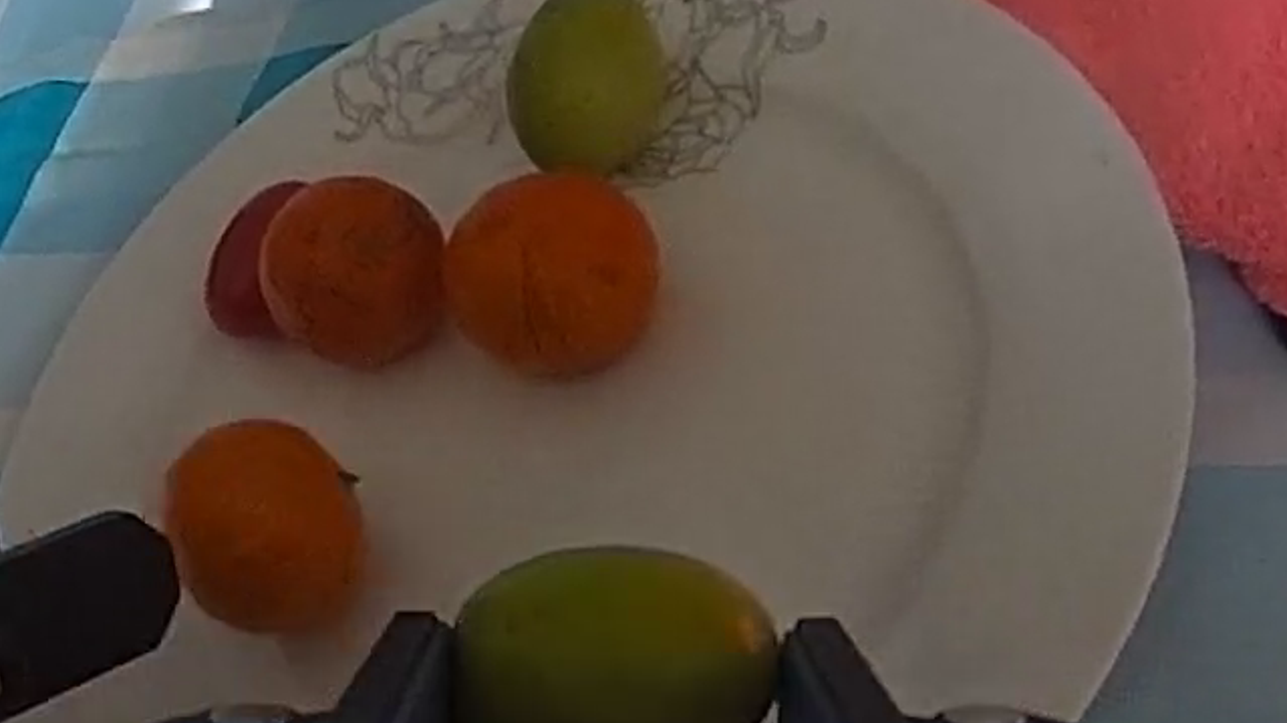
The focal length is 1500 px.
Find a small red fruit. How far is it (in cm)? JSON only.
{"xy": [230, 284], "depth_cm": 26.9}
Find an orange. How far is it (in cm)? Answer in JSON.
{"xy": [554, 258], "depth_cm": 23.1}
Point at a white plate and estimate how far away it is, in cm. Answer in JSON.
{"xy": [913, 375], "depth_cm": 21.9}
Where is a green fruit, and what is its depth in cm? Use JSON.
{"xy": [611, 667], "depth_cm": 13.4}
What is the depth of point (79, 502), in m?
0.259
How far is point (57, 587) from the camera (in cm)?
16.2
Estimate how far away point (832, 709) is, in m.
0.113
